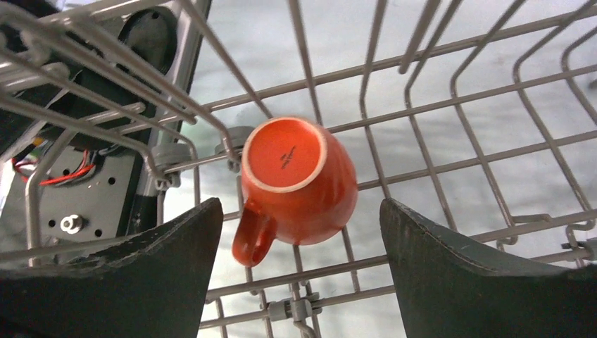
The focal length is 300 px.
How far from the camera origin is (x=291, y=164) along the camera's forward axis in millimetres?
124

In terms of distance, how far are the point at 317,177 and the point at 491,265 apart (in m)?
0.07

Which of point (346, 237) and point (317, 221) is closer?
point (317, 221)

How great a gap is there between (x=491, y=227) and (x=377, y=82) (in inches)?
5.10

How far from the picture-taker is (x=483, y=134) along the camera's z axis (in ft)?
0.70

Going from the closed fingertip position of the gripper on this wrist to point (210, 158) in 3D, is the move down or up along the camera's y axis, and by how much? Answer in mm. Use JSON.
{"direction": "up", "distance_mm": 25}

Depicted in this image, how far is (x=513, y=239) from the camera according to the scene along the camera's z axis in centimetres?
19.1

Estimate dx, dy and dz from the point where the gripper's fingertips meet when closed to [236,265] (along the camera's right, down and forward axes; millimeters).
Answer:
(-46, 52, 70)

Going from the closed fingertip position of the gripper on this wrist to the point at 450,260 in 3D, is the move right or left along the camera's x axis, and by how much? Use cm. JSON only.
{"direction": "right", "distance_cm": 4.0}

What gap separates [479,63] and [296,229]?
19.2 centimetres

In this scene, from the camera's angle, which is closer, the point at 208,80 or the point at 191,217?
the point at 191,217

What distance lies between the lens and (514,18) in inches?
8.84

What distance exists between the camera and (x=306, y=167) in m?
0.12

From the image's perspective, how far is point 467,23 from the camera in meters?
0.23

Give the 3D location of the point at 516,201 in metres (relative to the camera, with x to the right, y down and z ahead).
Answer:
(0.148, 0.022, 0.206)

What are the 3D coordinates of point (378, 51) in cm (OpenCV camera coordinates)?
(5.9, -9.1, 23.3)

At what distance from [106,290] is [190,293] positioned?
50 millimetres

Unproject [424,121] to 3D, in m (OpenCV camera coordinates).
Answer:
(0.090, -0.035, 0.221)

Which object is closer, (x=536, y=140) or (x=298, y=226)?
(x=298, y=226)

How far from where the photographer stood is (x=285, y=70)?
9.42 inches

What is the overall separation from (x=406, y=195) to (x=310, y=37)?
14.3cm

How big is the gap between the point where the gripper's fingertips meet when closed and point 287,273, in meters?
0.08

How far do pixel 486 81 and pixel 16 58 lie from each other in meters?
0.27

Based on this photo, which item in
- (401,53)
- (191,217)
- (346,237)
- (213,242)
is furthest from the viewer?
(401,53)

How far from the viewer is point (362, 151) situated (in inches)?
8.73

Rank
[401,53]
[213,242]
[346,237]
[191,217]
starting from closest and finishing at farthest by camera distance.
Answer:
[191,217] < [213,242] < [346,237] < [401,53]

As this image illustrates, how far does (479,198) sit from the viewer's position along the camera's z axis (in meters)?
0.21
